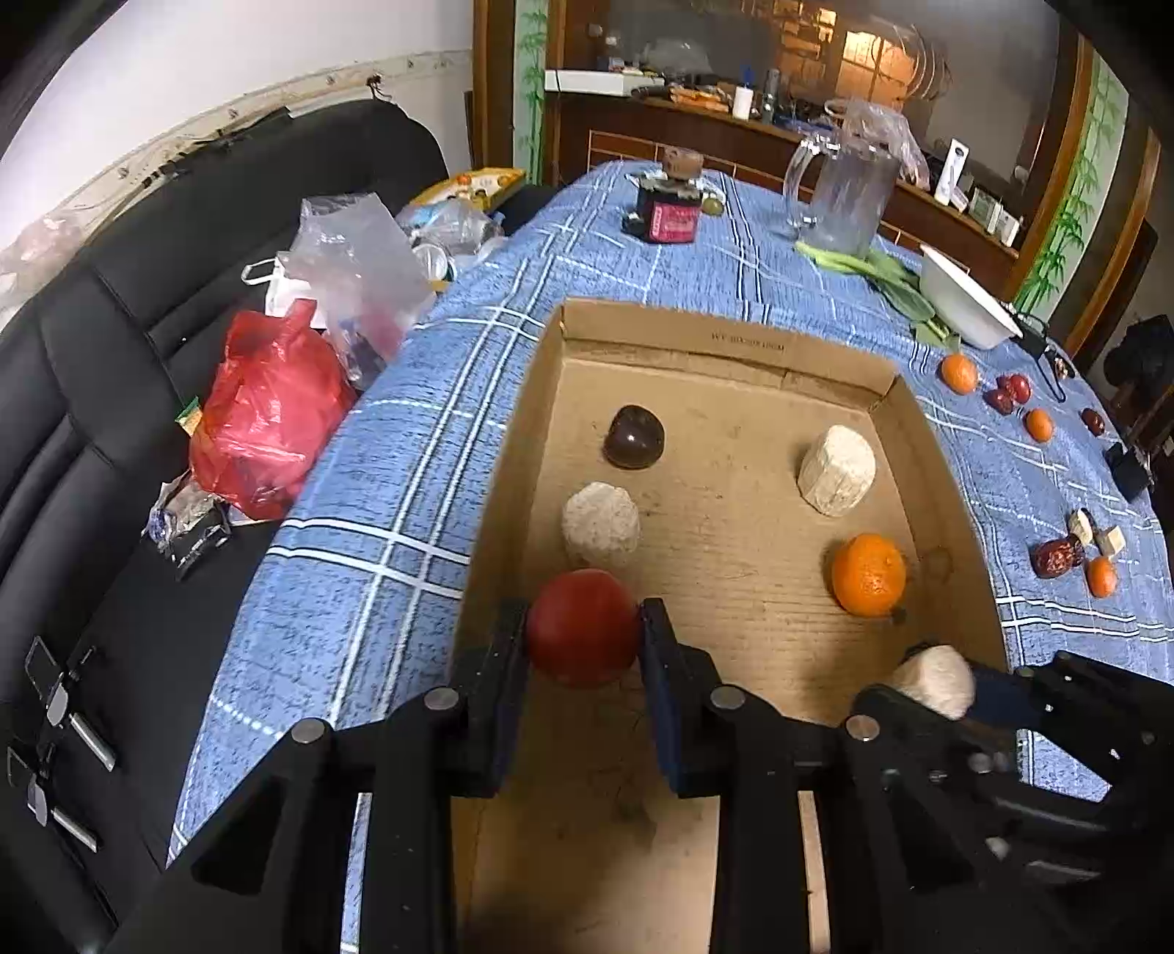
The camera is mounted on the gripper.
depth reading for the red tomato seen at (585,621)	103 millimeters
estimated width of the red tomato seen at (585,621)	28 millimeters
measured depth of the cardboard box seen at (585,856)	108 millimeters
